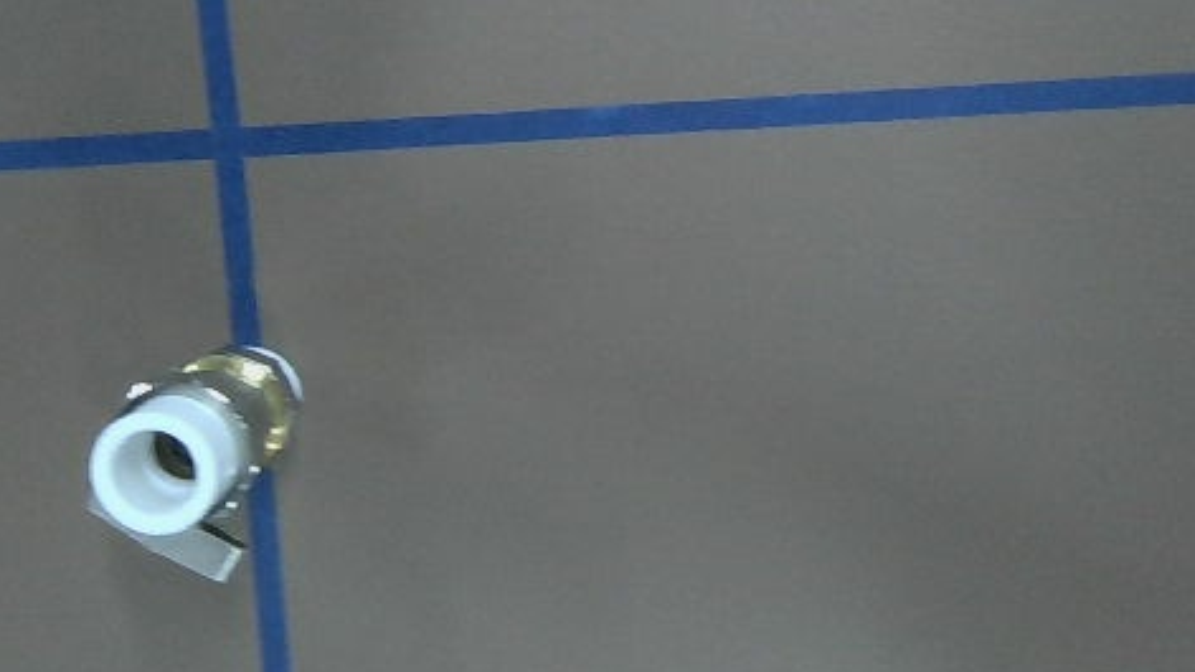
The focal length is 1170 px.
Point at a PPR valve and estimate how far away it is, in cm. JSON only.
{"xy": [173, 467], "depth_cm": 31.6}
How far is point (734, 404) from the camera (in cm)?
38.6
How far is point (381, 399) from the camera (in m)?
0.39
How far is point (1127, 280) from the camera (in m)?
0.38
